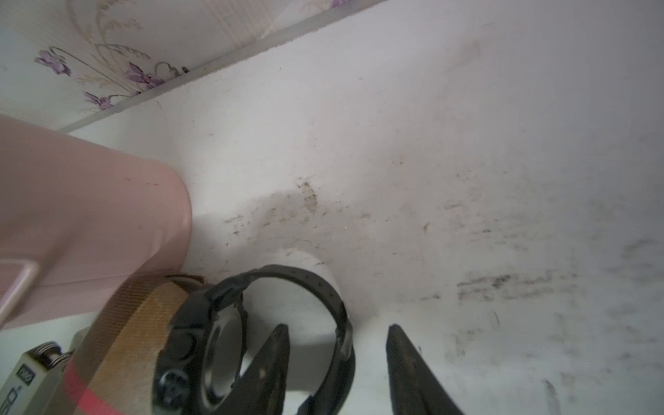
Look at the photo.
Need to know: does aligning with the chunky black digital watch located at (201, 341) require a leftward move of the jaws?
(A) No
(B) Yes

B

